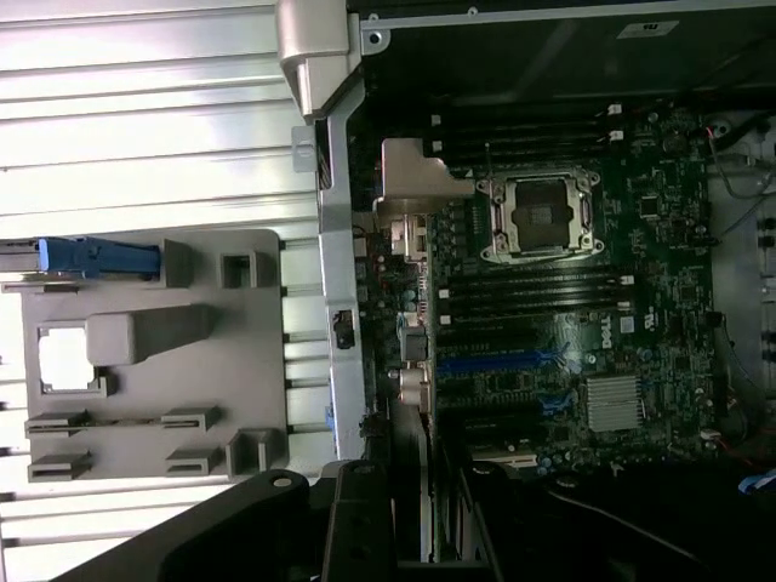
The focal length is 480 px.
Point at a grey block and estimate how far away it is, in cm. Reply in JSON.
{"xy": [125, 338], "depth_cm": 26.2}
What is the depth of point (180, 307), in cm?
35.5
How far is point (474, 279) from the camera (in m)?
0.389
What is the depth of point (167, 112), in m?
0.403
